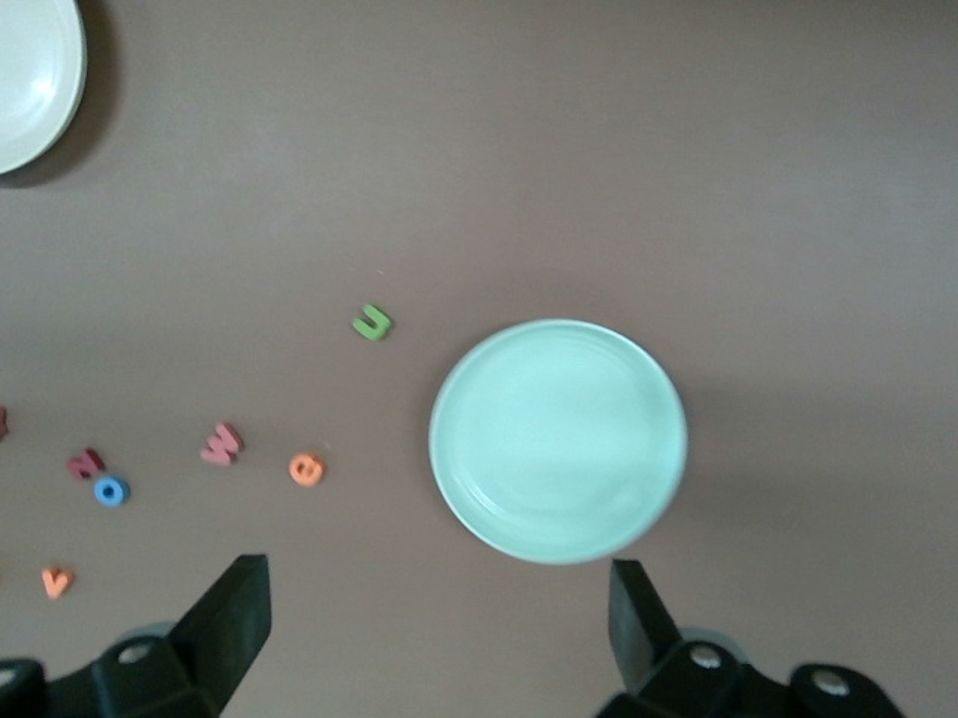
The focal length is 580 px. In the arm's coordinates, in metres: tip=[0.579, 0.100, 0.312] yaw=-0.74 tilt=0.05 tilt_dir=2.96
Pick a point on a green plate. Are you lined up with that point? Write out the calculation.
Green plate: pixel (557, 439)
Going straight down, the gripper lands at: (482, 382)
Gap right in the picture: about 0.059 m
Gap up in the picture: about -0.049 m
Picture right, in the arm's axes = (cos(yaw), sin(yaw)) = (cos(-0.74), sin(-0.74)) = (0.738, -0.674)
Picture up, in the arm's axes = (-sin(yaw), cos(yaw)) = (0.674, 0.738)
Move = gap right * picture right + gap up * picture up = 0.059 * (0.738, -0.674) + (-0.049) * (0.674, 0.738) = (0.011, -0.076) m
New position = tip + move = (0.579, 0.100) + (0.011, -0.076) = (0.590, 0.024) m
Length of the move = sqrt(0.011^2 + (-0.076)^2) = 0.077 m
Lined up (within 0.02 m)? 0.077 >= 0.02, so no
